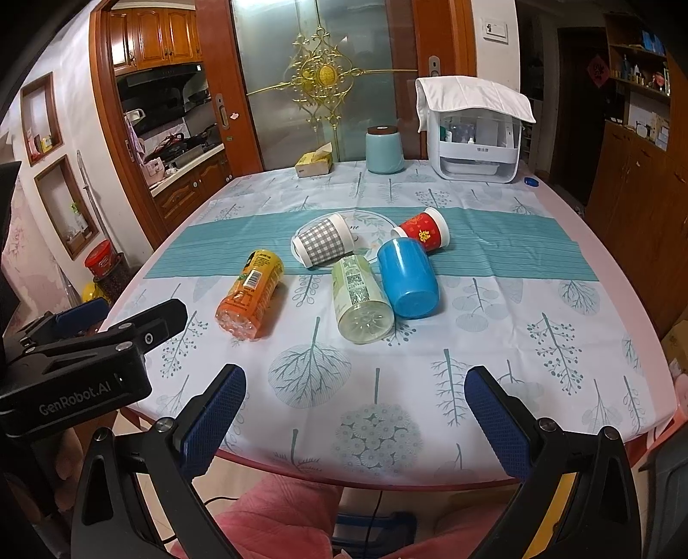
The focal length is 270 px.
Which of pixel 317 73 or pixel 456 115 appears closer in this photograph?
pixel 456 115

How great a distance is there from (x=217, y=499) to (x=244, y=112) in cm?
150.1

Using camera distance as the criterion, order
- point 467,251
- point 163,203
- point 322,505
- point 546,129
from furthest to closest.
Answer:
point 546,129 > point 163,203 > point 467,251 > point 322,505

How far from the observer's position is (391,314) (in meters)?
0.31

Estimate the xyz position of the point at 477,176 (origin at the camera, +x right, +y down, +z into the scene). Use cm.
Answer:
(35.8, -35.1, 66.1)

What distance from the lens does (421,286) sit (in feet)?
1.04

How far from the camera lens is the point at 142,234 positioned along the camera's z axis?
1.18 metres

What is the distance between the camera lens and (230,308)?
311mm

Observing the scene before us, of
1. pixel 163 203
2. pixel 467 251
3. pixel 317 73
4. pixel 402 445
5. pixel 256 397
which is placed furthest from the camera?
pixel 163 203

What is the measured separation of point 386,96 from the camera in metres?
0.72

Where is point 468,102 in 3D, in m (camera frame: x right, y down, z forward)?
(0.280, -0.481, 0.480)

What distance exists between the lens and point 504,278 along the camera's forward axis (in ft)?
1.26

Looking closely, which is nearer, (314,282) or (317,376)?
(317,376)

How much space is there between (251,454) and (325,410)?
0.11 meters

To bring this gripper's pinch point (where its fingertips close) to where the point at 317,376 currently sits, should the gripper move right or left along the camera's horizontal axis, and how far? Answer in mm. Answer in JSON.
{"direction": "left", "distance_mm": 46}

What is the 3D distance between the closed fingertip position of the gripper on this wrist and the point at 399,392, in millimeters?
174

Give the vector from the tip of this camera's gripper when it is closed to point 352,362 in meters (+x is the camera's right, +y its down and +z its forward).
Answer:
(-0.005, 0.045, 0.185)

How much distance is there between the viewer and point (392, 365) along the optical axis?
305mm

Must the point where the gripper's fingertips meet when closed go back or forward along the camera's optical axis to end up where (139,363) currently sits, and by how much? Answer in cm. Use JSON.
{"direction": "back", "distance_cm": 5.6}

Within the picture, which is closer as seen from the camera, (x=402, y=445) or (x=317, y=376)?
(x=402, y=445)

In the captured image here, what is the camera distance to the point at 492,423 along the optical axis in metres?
0.08

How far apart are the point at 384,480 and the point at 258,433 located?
14.7cm

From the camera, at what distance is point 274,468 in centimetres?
24.6

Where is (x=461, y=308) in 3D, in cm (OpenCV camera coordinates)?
(14.9, 1.8, 35.4)

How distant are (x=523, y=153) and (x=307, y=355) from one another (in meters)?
3.54

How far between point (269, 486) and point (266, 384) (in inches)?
8.58

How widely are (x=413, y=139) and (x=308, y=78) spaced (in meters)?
0.45
